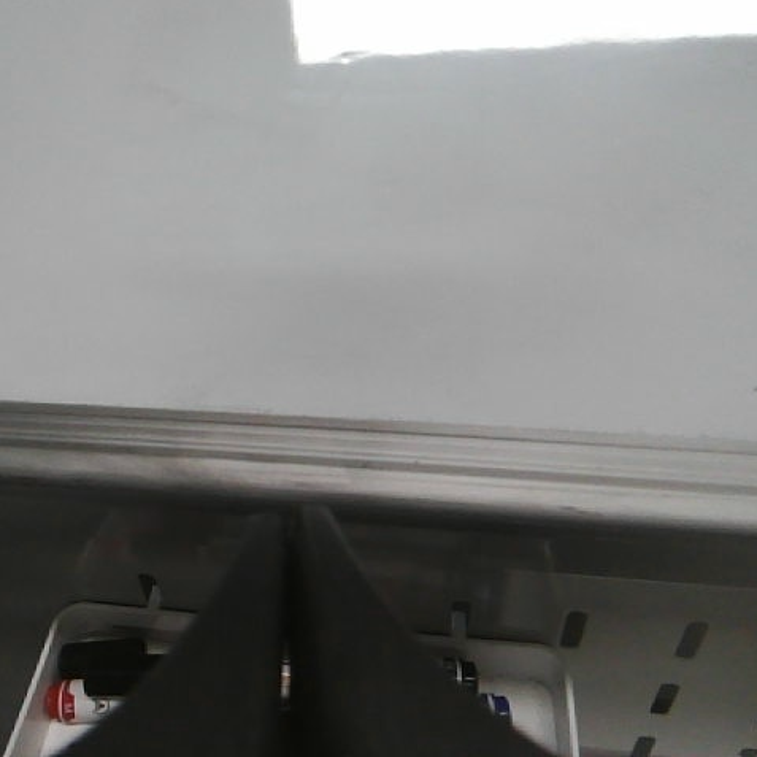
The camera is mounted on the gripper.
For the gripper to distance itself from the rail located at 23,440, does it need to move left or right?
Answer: right
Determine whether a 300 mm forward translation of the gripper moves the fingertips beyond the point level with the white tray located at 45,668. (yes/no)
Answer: yes
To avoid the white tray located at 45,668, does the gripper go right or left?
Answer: right
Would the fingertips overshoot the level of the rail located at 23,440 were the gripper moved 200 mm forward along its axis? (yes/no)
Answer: yes
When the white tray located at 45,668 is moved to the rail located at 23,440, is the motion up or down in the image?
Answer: up
